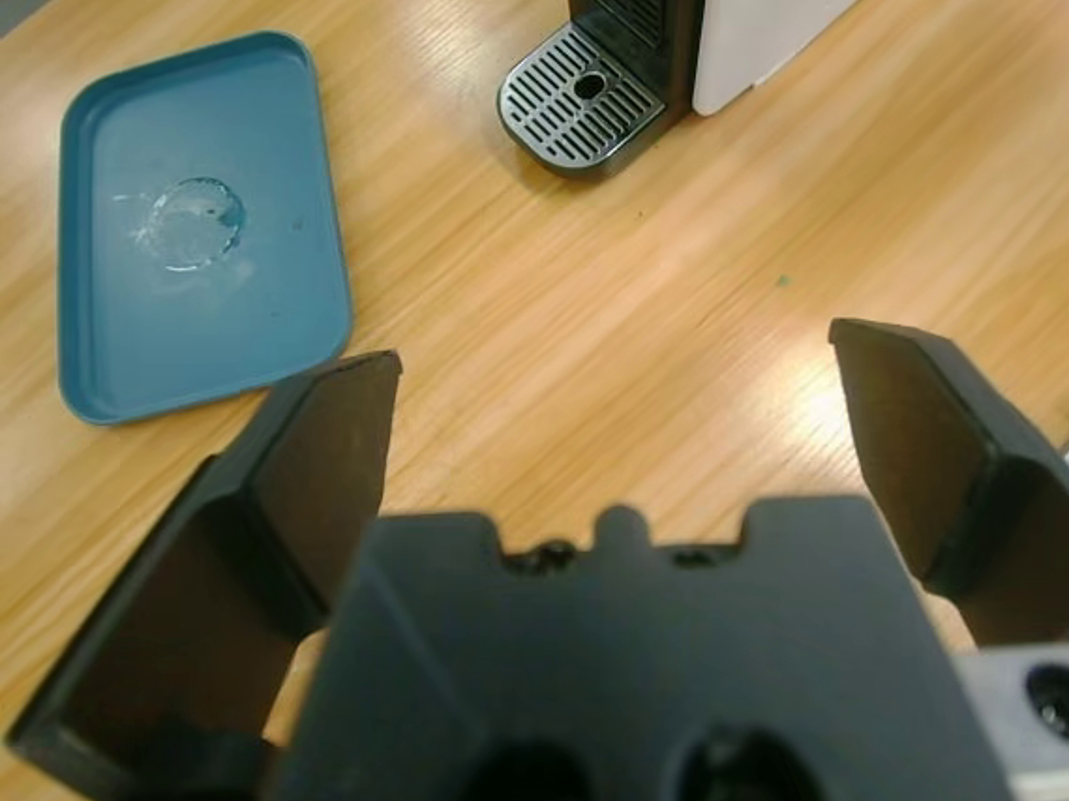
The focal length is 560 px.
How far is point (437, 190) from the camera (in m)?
0.342
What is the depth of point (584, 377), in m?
0.314
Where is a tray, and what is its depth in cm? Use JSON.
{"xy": [207, 291], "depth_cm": 33.1}
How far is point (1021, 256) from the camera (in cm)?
31.9
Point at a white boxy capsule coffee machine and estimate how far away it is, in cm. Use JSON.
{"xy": [694, 0], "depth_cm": 25.8}
